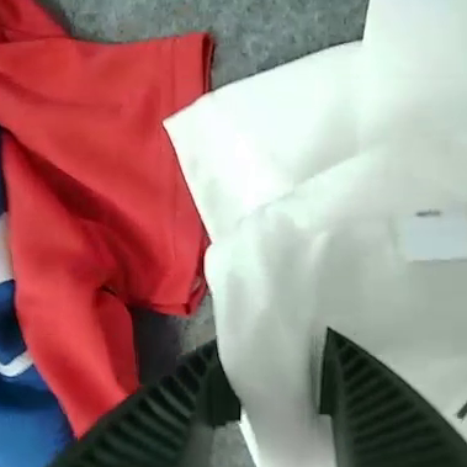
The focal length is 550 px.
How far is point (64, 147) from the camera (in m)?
0.203
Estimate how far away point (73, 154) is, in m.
0.202
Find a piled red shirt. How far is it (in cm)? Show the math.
Pixel: (109, 238)
Opposite edges: (73, 426), (83, 42)
Span in the image = sqrt((83 - 73)**2 + (426 - 42)**2) = 384 px
Real span ~ 14.0 cm
Distance = focal length * real span / span in the image = 550 * 14.0 / 384 = 20.1 cm
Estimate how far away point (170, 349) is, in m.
0.208
